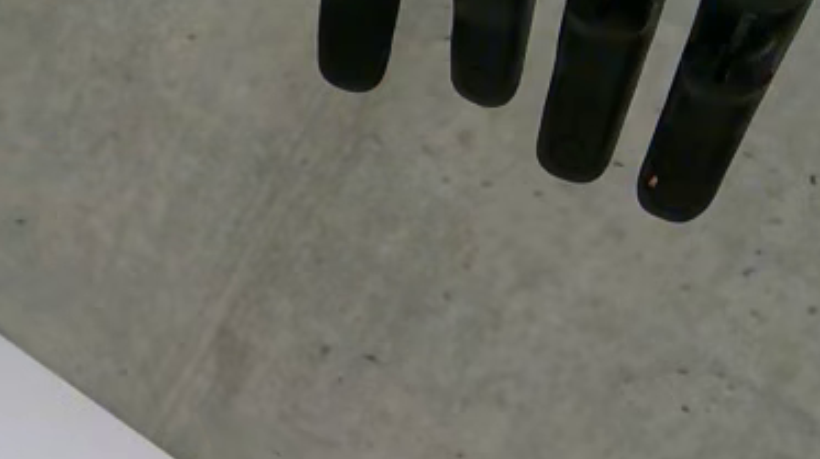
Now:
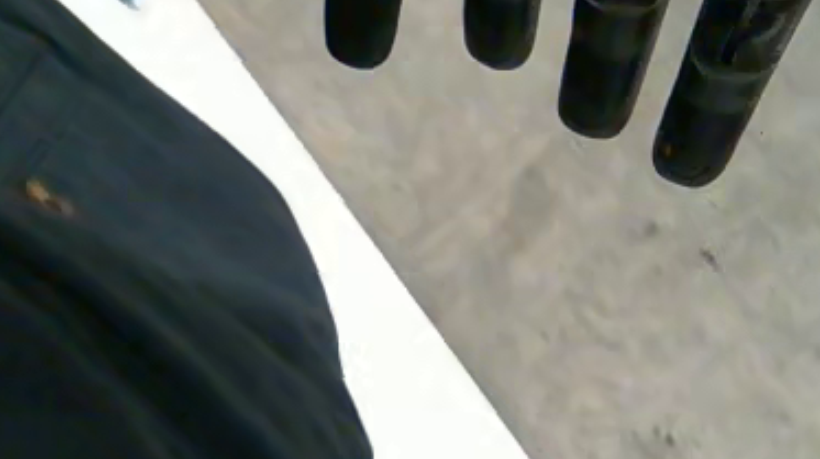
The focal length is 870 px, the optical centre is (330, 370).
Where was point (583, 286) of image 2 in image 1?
[291, 406]
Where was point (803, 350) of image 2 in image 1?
[454, 405]
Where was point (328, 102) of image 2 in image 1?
[41, 317]
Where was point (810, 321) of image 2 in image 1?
[451, 384]
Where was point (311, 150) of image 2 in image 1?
[41, 360]
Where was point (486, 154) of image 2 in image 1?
[183, 326]
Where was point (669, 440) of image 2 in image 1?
out of view
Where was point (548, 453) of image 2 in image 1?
out of view
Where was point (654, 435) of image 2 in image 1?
out of view
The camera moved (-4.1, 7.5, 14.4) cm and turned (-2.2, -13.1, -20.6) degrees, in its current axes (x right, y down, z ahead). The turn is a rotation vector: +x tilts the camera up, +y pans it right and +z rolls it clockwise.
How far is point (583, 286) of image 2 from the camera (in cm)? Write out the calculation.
Match in image 1: (291, 406)
Lens distortion: small
Corrected for the turn = (291, 406) rotated by (2.2, 13.1, 20.6) degrees = (483, 393)
Parallax in y = 393 - 286 = 107 px
Pixels from centre = 393 - 370 = 23 px
Depth = (focal length · move down - pixels from centre · move ahead) / parallax = (870 · 7.5 - 23 · 14.4) / 107 = (6525 - 331.2) / 107 = 6193.8 / 107 = 57.9 cm
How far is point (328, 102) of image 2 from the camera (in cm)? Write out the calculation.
Match in image 1: (41, 317)
Lens distortion: small
Corrected for the turn = (41, 317) rotated by (2.2, 13.1, 20.6) degrees = (286, 227)
Parallax in y = 227 - 102 = 125 px
Pixels from centre = 227 - 370 = -143 px
Depth = (focal length · move down - pixels from centre · move ahead) / parallax = (870 · 7.5 - (-143) · 14.4) / 125 = (6525 - (-2059.2)) / 125 = 8584.2 / 125 = 68.7 cm
